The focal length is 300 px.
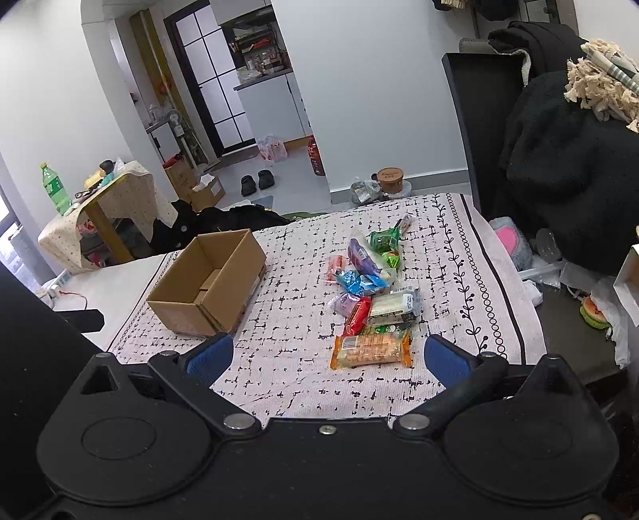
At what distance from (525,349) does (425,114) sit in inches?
53.08

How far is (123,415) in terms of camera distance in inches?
1.91

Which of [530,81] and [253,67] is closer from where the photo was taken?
[530,81]

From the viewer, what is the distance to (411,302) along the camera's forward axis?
1.270 ft

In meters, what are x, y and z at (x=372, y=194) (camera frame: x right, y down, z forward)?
(0.217, -0.340, 1.437)

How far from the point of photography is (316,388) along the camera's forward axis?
0.347 meters

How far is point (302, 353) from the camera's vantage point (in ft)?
1.411

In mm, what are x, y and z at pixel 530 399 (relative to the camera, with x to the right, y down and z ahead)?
(50, 34, 55)

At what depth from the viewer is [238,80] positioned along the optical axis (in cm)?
264.6

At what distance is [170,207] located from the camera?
4.138ft

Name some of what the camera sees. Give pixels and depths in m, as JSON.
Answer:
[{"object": "snack packets", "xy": [371, 296], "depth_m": 0.440}]

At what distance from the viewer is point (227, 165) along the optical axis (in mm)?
2918

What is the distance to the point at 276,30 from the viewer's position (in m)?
2.279

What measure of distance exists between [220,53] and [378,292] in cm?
324.3

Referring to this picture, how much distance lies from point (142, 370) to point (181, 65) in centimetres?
360.6

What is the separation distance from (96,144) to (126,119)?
0.260 metres

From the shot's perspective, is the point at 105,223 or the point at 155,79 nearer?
the point at 105,223

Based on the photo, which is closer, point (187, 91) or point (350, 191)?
point (350, 191)
